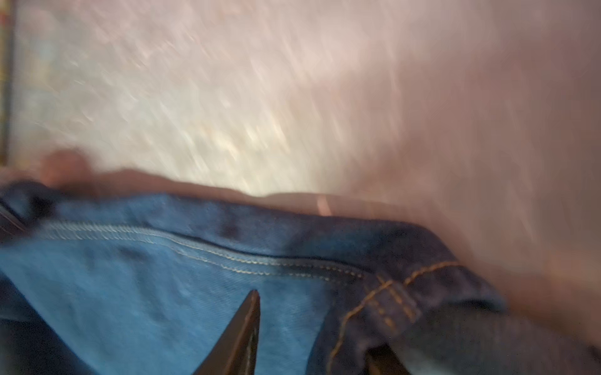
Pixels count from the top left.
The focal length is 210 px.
Measured from the fingertips, the denim at (136, 274) is 12 cm away.
